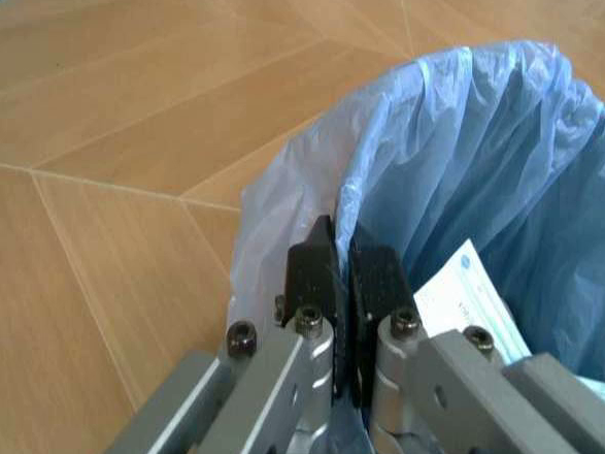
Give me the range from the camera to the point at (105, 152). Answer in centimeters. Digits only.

49.8

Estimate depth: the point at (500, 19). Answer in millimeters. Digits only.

942

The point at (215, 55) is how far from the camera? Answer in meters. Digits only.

0.650

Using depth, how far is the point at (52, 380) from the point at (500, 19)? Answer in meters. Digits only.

1.163

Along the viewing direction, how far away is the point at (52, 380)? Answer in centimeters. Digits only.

35.0

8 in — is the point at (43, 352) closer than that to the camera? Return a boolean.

false

